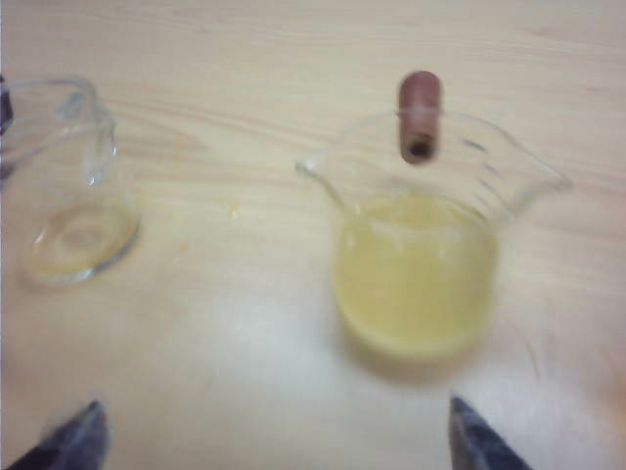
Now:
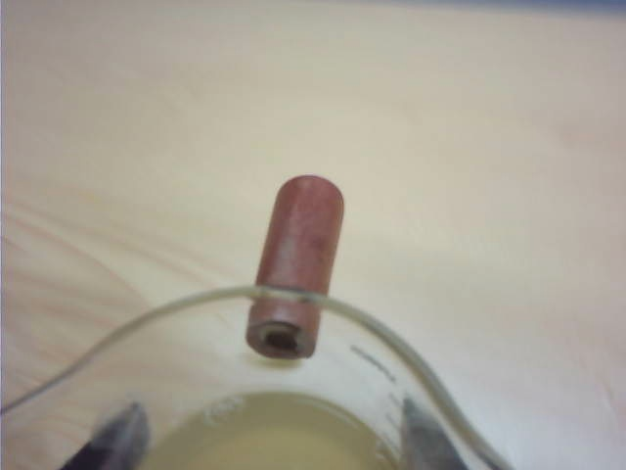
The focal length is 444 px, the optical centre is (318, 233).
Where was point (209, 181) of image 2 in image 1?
[239, 81]
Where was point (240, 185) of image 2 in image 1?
[265, 82]
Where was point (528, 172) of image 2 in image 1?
[501, 62]
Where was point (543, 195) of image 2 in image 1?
[512, 75]
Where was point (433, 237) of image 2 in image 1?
hidden
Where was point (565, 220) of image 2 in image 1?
[530, 89]
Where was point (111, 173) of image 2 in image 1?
[156, 80]
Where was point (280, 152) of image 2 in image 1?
[296, 59]
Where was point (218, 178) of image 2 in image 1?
[246, 78]
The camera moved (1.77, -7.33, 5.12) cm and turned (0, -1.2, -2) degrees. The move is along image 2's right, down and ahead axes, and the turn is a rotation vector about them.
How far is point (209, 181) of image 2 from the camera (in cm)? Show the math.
Match in image 1: (239, 81)
Lens distortion: small
Corrected for the turn = (239, 81) rotated by (0, 1.2, 2) degrees = (254, 79)
Disparity in y = 79 - 181 = -102 px
Pixels from centre = 79 - 233 = -154 px
Depth = (focal length × move down - pixels from centre × move ahead) / disparity = (444 × (-7.33) - (-154) × 5.12) / (-102) = (-3254.52 - (-788.48)) / (-102) = -2466.04 / (-102) = 24.2 cm
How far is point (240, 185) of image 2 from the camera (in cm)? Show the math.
Match in image 1: (265, 82)
Lens distortion: small
Corrected for the turn = (265, 82) rotated by (0, 1.2, 2) degrees = (280, 81)
Disparity in y = 81 - 185 = -104 px
Pixels from centre = 81 - 233 = -152 px
Depth = (focal length × move down - pixels from centre × move ahead) / disparity = (444 × (-7.33) - (-152) × 5.12) / (-104) = (-3254.52 - (-778.24)) / (-104) = -2476.28 / (-104) = 23.8 cm
